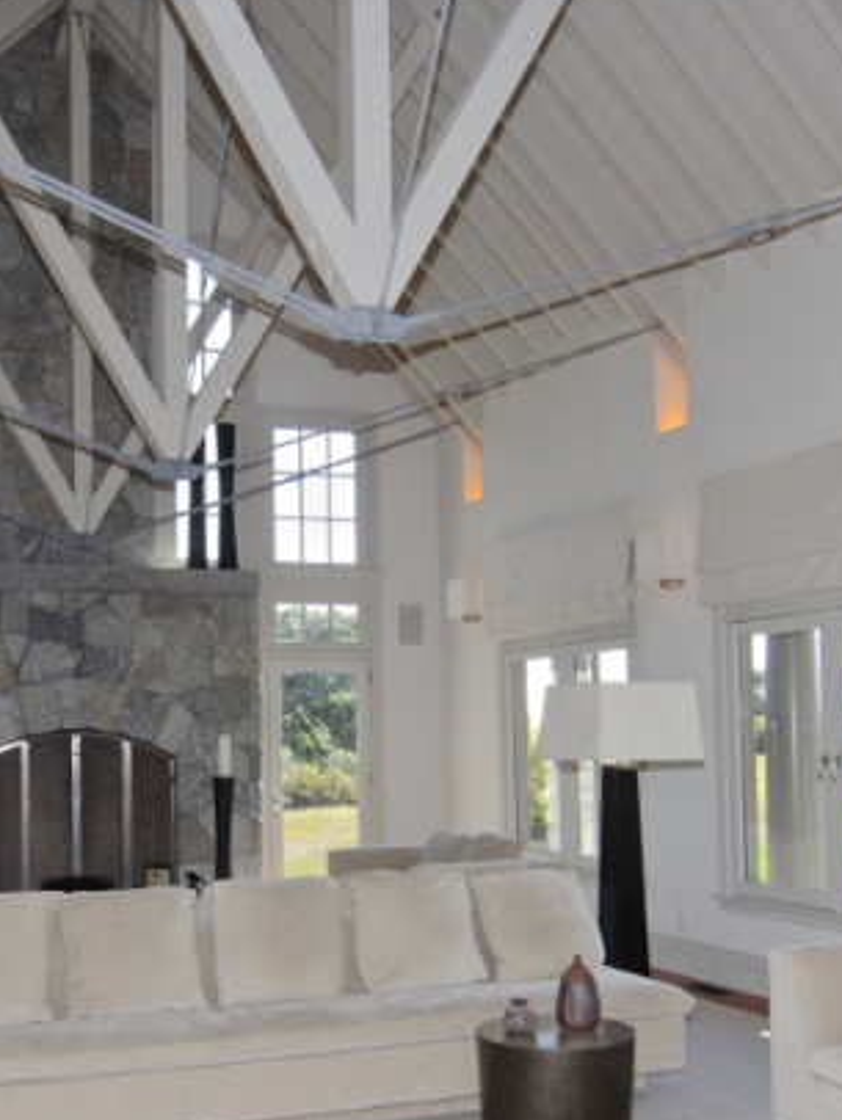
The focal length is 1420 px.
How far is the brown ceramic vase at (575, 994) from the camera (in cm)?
430.1
